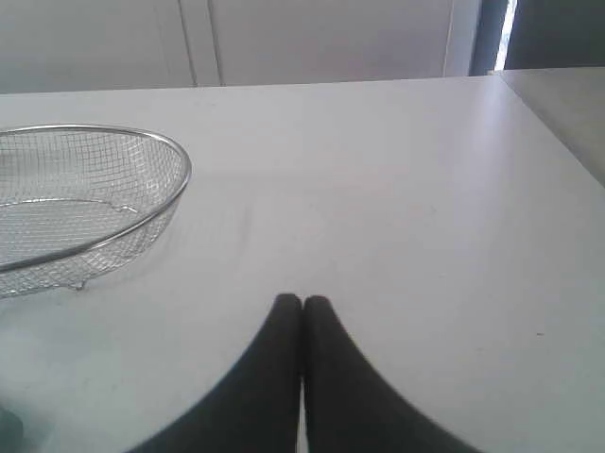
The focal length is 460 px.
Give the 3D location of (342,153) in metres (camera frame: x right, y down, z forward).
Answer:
(0.046, -0.059, 0.512)

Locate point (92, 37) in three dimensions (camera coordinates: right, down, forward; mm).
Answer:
(-475, -387, 1069)

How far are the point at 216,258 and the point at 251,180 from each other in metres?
0.119

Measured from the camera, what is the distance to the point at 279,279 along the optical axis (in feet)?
1.162

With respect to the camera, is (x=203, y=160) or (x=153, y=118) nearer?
(x=203, y=160)

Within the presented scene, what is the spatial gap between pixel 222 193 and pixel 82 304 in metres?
0.164

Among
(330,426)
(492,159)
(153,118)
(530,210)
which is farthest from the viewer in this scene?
(153,118)

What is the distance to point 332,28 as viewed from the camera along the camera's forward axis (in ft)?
3.330

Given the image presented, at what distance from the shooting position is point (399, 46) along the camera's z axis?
3.368 ft

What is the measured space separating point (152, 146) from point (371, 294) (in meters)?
0.237

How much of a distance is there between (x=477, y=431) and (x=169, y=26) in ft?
3.350

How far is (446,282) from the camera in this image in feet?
1.121

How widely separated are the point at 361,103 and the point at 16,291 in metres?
0.447

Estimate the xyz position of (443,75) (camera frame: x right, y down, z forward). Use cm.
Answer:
(32.1, -29.8, 105.6)

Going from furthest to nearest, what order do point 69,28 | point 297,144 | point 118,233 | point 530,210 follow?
point 69,28
point 297,144
point 530,210
point 118,233

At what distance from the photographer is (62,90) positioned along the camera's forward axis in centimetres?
116.0

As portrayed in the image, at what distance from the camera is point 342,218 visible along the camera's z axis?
1.359 ft

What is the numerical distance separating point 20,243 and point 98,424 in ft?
0.685

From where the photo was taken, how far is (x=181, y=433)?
0.062 metres

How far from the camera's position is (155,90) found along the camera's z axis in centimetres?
71.2

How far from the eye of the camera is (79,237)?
40.7 cm

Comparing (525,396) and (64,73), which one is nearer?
(525,396)

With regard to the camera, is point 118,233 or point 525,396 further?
point 118,233
